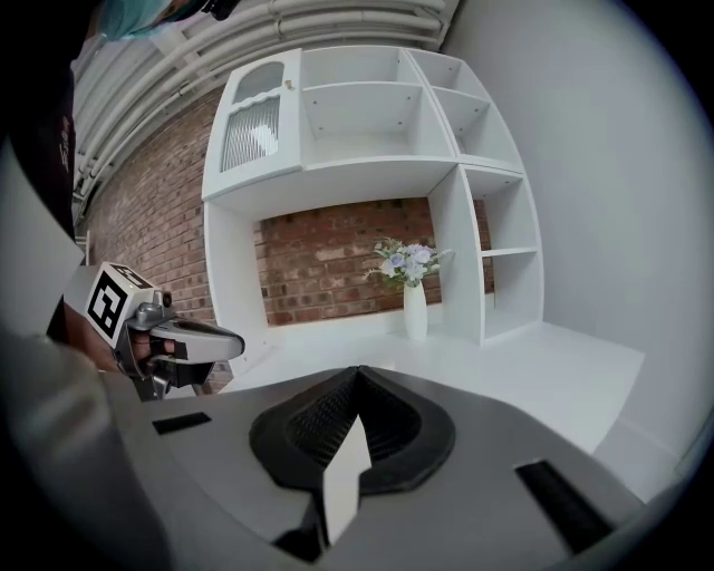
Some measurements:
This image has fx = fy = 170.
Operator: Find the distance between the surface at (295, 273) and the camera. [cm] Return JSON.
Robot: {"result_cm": 68.6}
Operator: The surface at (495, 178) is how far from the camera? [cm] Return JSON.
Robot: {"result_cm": 40.3}
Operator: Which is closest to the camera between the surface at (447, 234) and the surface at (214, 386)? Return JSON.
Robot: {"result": "surface at (447, 234)"}
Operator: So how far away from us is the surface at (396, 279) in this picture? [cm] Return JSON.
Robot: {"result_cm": 54.1}
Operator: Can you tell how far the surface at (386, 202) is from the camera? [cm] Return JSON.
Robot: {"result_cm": 67.1}
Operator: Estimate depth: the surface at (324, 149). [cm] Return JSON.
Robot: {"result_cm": 57.5}
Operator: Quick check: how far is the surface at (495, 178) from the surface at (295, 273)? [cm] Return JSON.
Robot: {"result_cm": 82.3}
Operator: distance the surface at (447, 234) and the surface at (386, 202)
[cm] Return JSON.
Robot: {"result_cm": 30.5}
